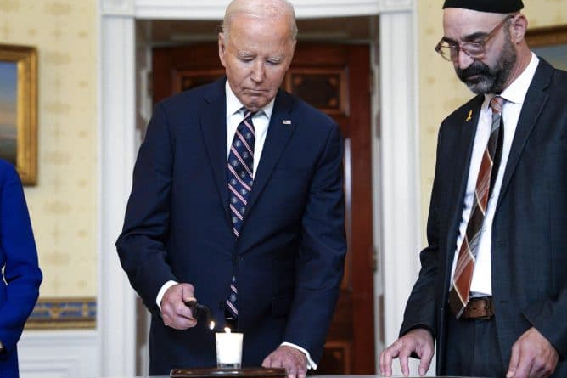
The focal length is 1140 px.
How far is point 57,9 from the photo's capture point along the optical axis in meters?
6.69

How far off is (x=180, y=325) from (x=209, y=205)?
498mm

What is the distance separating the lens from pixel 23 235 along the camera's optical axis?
3.83 m

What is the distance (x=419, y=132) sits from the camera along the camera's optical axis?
6750 millimetres

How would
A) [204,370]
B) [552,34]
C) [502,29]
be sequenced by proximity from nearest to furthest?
[204,370]
[502,29]
[552,34]

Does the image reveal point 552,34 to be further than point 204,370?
Yes

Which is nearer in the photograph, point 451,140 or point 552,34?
point 451,140

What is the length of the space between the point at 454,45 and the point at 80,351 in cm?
394

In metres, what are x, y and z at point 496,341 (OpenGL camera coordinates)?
(0.58, -0.41, -3.10)

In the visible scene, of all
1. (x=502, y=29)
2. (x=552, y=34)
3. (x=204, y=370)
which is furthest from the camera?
(x=552, y=34)

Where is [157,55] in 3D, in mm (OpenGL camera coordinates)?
(-833, 881, -7473)

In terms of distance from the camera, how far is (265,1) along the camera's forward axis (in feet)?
11.1

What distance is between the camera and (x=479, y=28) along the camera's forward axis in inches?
127

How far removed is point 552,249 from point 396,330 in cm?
369

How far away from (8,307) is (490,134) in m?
1.64

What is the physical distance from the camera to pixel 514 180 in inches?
124

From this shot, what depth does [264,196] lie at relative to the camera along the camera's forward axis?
345 cm

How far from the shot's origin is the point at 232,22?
135 inches

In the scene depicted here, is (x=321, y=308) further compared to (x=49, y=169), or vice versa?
(x=49, y=169)

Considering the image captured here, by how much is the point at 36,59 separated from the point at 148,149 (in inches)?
126

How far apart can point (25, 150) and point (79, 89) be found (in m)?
0.50

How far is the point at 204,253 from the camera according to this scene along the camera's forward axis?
134 inches

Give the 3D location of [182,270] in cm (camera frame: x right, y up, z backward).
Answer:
(-31, -25, -344)
